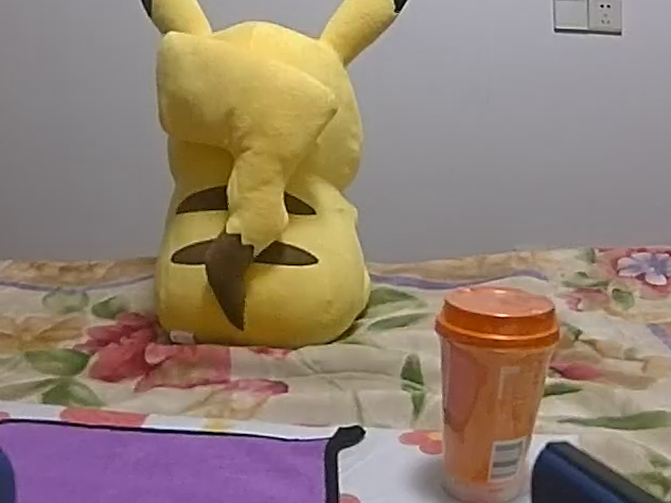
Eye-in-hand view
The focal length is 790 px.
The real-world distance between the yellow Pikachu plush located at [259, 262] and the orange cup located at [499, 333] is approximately 15 inches.
